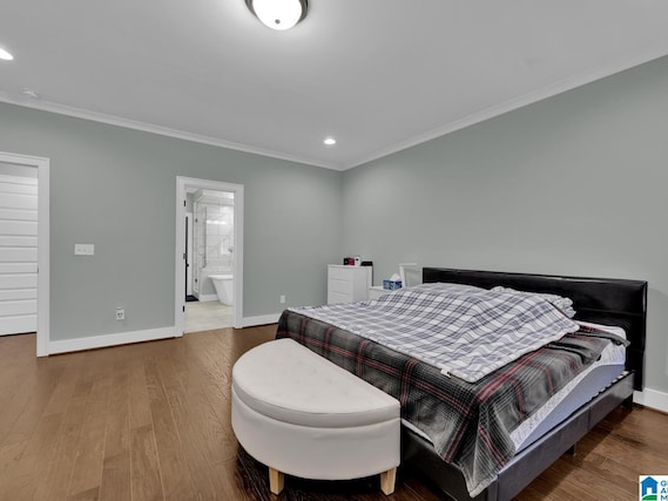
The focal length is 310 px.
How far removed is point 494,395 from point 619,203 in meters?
2.22

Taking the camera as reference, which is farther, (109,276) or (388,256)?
(388,256)

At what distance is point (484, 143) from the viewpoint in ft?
11.0

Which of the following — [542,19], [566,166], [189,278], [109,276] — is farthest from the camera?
[189,278]

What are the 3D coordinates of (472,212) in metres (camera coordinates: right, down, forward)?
(1.55, -0.42, 3.48)

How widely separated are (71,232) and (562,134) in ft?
16.4

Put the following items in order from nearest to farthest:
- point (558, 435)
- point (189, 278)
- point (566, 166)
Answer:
point (558, 435) < point (566, 166) < point (189, 278)

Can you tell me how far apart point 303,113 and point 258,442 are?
3.05m

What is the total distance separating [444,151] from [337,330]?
274 centimetres

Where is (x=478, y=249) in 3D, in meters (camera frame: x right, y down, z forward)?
(1.58, -0.01, 3.42)

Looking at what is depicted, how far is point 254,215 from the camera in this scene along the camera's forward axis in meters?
4.54

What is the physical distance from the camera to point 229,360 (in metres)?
3.20

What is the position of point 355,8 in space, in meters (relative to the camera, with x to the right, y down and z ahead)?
(0.13, -1.47, 1.88)

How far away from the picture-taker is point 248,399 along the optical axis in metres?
1.53

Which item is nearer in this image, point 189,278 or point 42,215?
point 42,215

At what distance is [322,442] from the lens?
136 centimetres

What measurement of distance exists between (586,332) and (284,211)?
12.7 ft

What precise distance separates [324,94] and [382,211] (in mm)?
2112

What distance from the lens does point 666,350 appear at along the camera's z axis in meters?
2.28

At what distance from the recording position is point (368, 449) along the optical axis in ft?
4.54

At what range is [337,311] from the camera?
2.76 m

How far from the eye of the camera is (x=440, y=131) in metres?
3.78

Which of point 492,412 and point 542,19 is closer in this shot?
point 492,412
